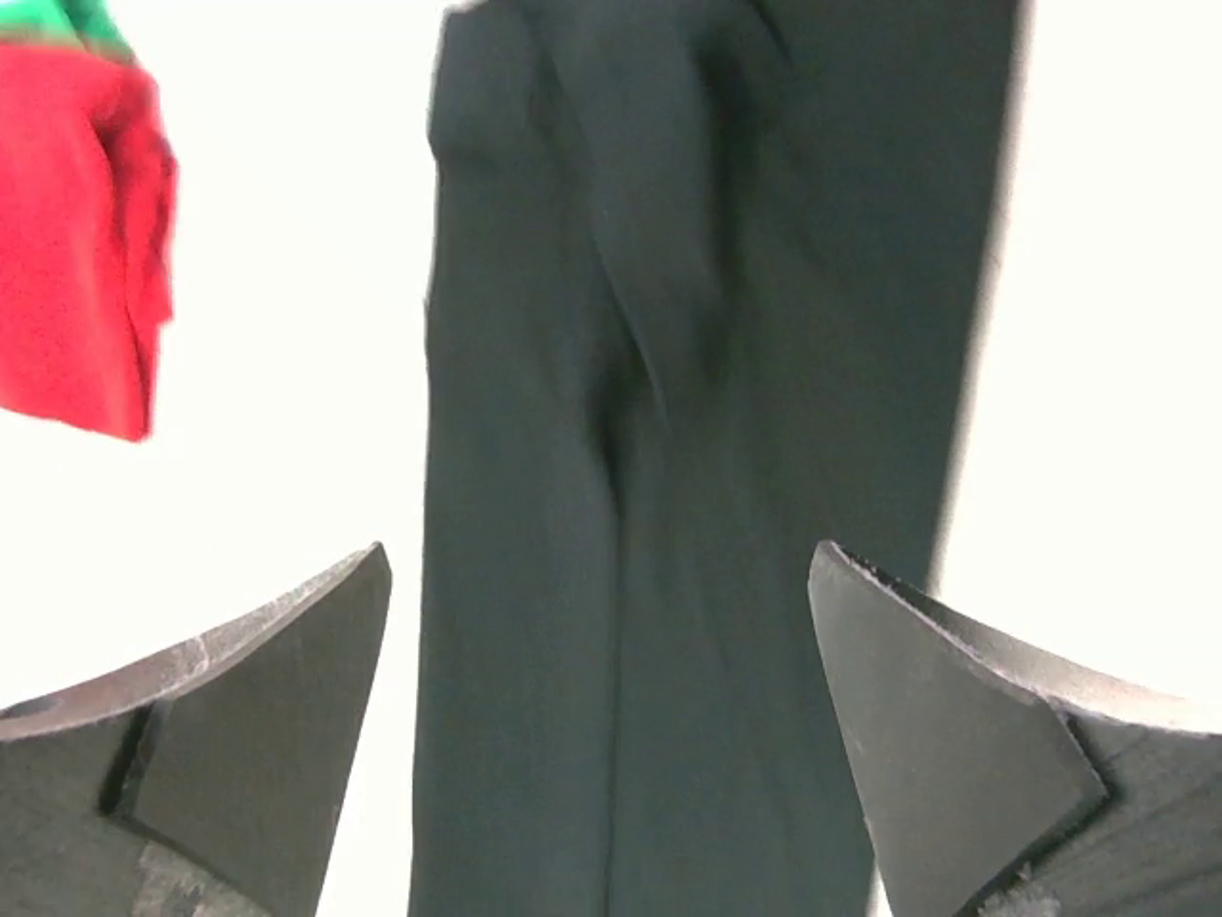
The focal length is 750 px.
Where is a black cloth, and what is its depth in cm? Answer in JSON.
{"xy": [715, 205], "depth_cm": 30.3}
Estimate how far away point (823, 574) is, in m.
0.141
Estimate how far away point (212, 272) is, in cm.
45.3
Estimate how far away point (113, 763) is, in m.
0.066
